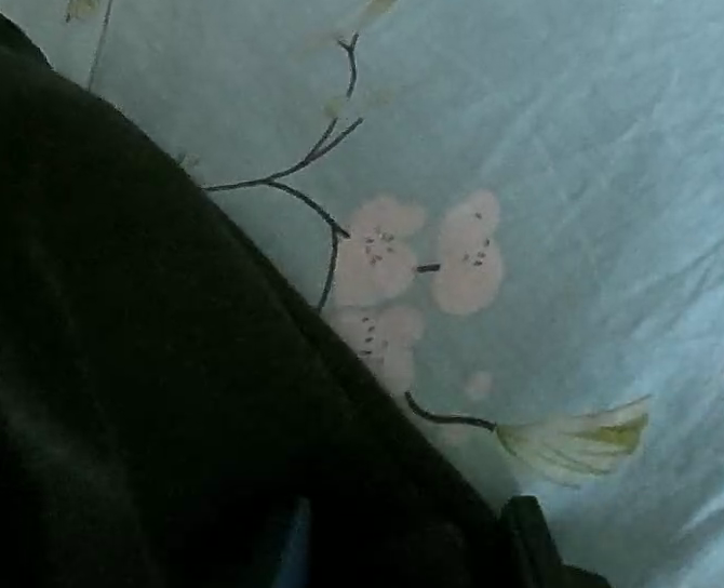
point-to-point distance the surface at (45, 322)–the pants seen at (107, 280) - 0.7 inches
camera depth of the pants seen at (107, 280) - 5.3 inches
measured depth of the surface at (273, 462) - 4.6 inches
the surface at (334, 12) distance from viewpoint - 7.9 inches
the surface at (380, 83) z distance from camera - 7.1 inches
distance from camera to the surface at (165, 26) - 9.4 inches
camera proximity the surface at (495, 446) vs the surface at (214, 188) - the surface at (495, 446)
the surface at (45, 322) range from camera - 5.3 inches
